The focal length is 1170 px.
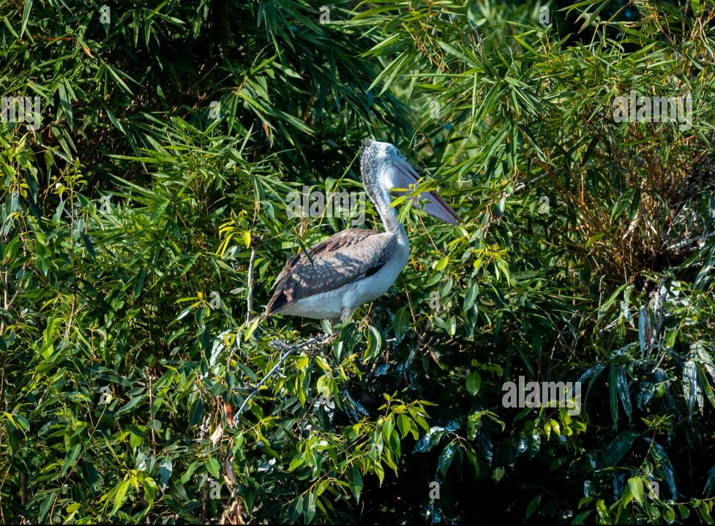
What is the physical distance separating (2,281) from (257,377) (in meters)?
1.66

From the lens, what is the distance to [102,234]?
7.29 metres

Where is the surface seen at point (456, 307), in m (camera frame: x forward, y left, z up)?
(6.95, -0.59, -0.26)

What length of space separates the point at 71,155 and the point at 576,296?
3.73 metres

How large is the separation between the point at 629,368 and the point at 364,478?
5.90ft

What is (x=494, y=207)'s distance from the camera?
7439 mm

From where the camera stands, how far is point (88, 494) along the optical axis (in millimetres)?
6496

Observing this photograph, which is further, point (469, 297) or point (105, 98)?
point (105, 98)

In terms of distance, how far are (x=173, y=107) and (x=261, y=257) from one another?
214cm

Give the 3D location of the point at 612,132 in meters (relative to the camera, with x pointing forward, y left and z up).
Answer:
(7.49, -1.63, 0.83)

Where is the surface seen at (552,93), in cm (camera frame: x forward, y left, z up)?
(765, -127, 111)

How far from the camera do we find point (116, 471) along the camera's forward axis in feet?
21.2

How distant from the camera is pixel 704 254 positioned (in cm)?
756

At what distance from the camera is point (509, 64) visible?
7.21 metres

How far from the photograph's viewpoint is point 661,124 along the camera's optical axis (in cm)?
739

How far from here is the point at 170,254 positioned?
712 centimetres

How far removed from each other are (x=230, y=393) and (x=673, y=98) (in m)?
3.31

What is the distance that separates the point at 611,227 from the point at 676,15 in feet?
4.70

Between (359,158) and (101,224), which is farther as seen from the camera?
(359,158)

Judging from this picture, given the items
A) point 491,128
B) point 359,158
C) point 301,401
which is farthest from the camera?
point 359,158

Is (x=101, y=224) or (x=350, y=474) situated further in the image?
(x=101, y=224)

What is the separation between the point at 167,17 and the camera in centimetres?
833

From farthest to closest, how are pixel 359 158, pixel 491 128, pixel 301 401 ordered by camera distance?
pixel 359 158 → pixel 491 128 → pixel 301 401
